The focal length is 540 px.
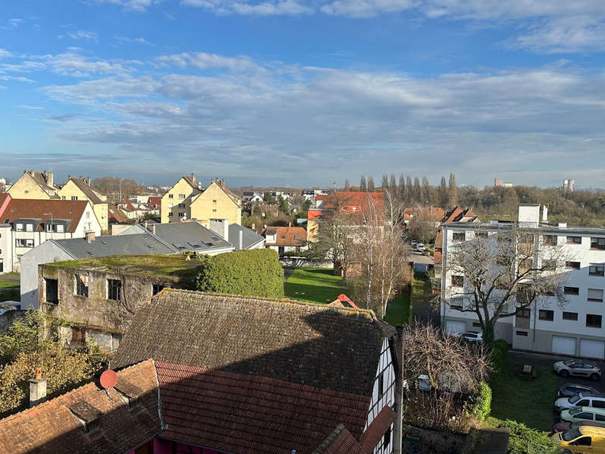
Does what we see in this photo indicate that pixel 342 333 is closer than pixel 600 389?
Yes

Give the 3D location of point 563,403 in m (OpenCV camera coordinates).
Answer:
(12.96, 8.77, 26.73)

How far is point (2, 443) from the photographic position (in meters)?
11.6

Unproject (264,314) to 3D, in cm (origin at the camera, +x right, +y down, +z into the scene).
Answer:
(-121, 279, 1706)

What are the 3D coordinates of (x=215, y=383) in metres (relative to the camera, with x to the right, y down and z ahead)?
(-2.54, 4.58, 15.69)

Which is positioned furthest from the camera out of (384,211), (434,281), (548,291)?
(384,211)

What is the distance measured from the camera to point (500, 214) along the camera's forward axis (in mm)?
71432

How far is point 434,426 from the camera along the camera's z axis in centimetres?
2252

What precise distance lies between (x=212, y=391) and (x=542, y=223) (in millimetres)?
33631

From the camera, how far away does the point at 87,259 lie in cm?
3115

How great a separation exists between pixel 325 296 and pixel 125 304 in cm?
2575

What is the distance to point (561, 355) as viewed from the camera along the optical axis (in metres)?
36.3

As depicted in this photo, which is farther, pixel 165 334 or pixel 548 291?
pixel 548 291

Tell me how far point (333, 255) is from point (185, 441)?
51.2 meters

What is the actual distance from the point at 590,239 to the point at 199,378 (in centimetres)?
2980

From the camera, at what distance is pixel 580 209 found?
262 ft

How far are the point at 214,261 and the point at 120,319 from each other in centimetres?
565

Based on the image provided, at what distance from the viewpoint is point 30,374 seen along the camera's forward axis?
15775 millimetres

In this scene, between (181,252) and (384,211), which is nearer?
(181,252)

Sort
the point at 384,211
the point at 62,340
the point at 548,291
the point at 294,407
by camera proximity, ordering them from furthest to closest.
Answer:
the point at 384,211 → the point at 548,291 → the point at 62,340 → the point at 294,407

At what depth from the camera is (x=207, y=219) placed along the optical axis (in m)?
71.5

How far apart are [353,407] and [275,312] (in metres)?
4.19

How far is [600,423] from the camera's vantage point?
2436cm
